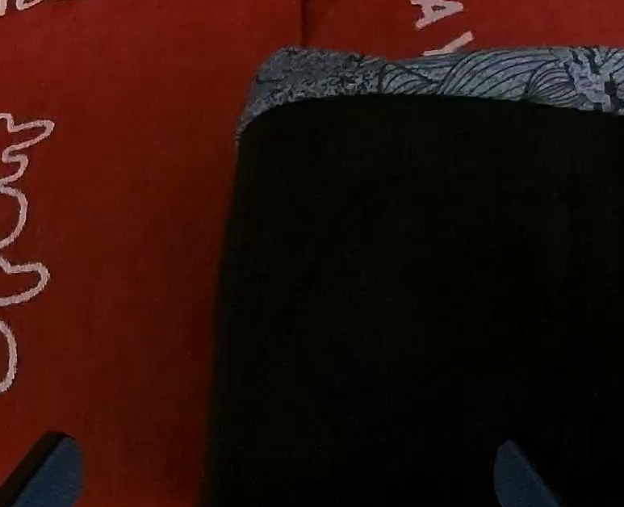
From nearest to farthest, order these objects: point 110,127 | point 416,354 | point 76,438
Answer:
point 416,354 → point 76,438 → point 110,127

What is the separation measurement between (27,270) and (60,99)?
111mm

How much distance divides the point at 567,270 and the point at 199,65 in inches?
9.11

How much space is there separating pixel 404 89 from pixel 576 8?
225mm

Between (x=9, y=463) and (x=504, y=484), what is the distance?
0.225m

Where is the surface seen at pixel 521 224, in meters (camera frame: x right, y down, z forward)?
(0.069, -0.010, 0.153)

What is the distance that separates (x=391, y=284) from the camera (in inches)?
5.92

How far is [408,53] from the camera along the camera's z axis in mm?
280

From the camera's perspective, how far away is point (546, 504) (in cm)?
8.2

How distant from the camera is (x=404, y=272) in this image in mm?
151

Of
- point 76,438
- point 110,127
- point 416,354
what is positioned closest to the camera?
point 416,354

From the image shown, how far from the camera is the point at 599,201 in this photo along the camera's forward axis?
0.155 metres

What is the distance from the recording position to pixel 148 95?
0.884ft

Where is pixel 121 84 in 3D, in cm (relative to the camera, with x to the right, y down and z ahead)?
(-11.2, -10.4, 27.2)

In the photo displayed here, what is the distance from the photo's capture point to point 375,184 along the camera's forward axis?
0.160m

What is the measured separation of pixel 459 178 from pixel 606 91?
0.268 feet

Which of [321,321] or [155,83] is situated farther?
[155,83]

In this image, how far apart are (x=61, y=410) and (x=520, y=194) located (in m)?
0.219

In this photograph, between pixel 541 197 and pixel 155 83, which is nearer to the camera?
pixel 541 197

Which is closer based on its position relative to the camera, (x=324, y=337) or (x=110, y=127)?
(x=324, y=337)

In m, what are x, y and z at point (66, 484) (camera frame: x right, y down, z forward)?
(-0.055, 0.052, 0.094)

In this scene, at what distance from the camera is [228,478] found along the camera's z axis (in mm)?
142

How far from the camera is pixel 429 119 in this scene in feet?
0.545
